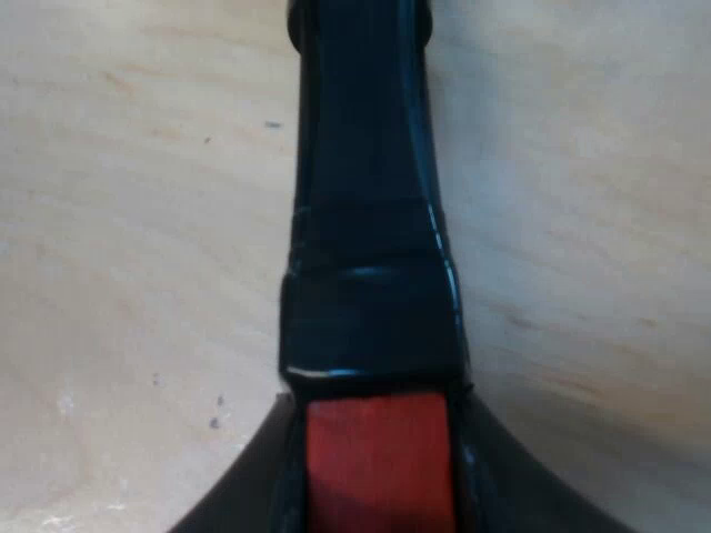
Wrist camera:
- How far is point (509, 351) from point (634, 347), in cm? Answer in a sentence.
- Going straight from point (509, 351) to point (634, 347) covers 3 cm.
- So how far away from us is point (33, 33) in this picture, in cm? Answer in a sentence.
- Point (33, 33) has a depth from the camera of 18 cm.
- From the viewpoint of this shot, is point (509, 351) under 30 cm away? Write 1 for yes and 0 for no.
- 1
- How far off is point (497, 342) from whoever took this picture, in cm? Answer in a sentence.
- Point (497, 342) lies at roughly 15 cm from the camera.
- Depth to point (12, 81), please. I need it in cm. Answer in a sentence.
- Along the camera's viewing axis, point (12, 81) is 18 cm out.
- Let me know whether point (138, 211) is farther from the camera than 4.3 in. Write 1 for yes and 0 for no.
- 1
